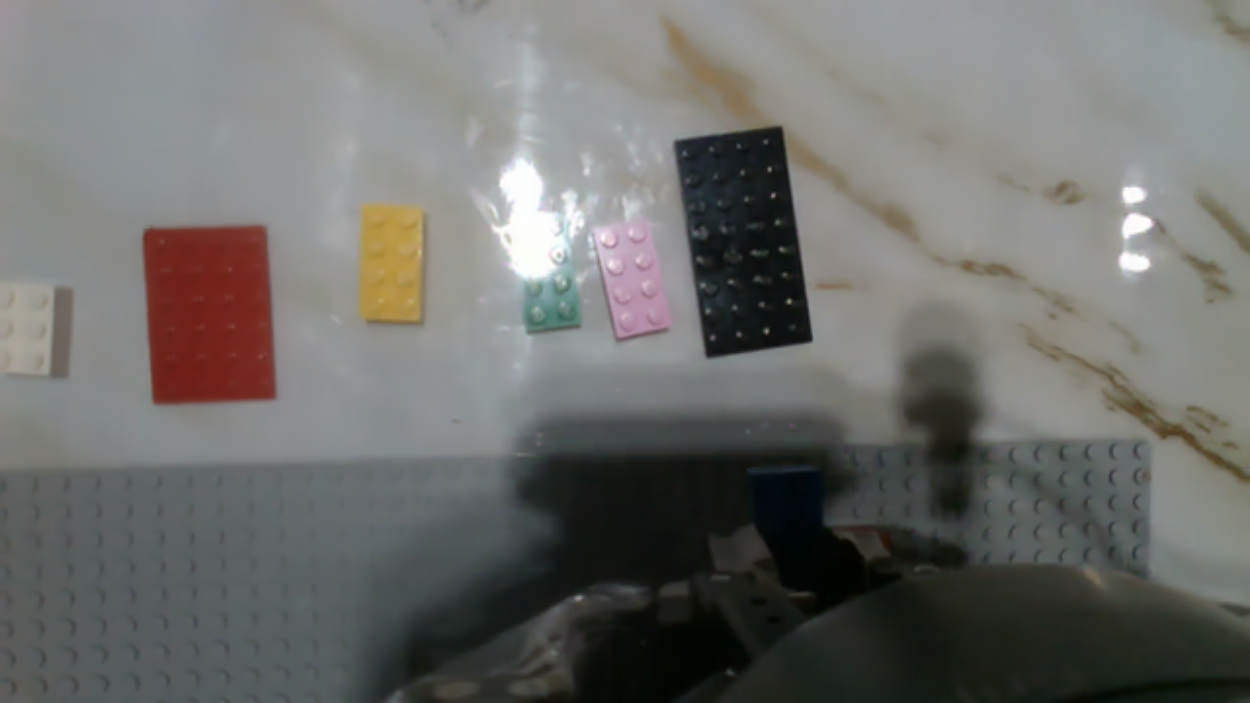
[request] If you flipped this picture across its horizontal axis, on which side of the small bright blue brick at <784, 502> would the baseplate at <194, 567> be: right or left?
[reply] Left.
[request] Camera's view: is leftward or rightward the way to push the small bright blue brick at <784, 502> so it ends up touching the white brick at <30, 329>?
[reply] Leftward.
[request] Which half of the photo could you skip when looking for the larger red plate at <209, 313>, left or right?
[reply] Right.
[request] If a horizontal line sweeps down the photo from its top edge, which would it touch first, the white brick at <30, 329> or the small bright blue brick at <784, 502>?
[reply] The white brick.
